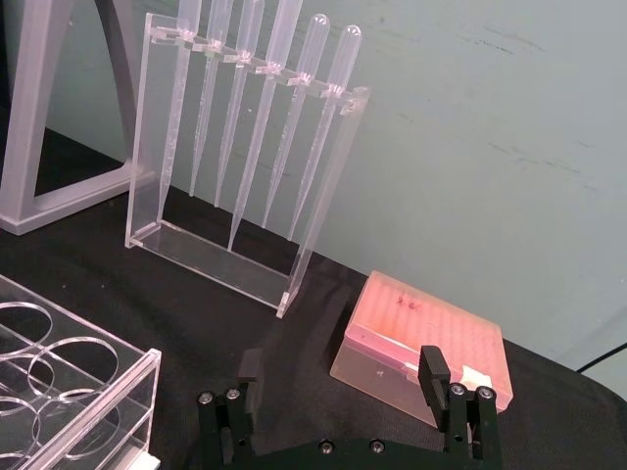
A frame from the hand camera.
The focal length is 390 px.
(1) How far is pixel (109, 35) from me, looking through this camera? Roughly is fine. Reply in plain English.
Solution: The camera is separated from pixel (109, 35) by 33 centimetres.
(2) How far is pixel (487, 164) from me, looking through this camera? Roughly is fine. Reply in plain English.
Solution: The camera is separated from pixel (487, 164) by 64 centimetres.
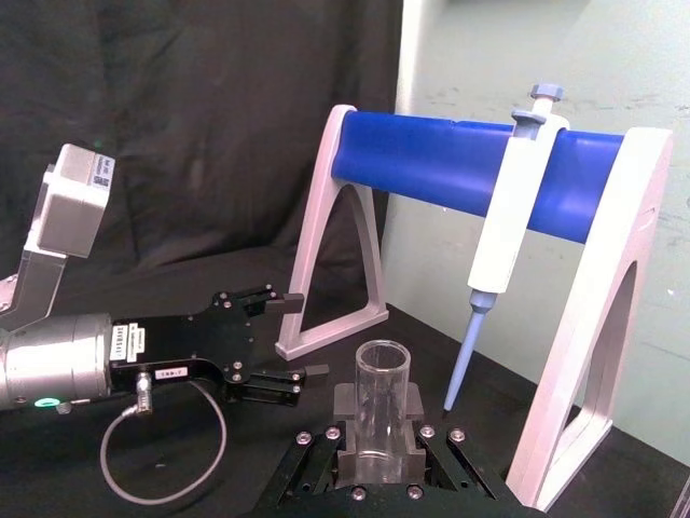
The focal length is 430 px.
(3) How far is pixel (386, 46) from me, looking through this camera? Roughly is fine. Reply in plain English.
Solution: The camera is separated from pixel (386, 46) by 81 centimetres.
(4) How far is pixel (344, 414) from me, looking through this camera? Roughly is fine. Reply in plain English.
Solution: The camera is separated from pixel (344, 414) by 14 centimetres.
